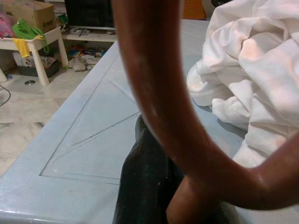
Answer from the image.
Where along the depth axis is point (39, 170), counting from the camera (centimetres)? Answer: 13.2 centimetres.
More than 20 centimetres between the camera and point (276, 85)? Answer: No.
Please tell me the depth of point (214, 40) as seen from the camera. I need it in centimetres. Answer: 18.0 centimetres.
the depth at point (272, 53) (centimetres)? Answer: 12.3 centimetres.
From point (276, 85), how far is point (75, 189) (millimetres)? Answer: 145 millimetres.
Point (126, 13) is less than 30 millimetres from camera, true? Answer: No.
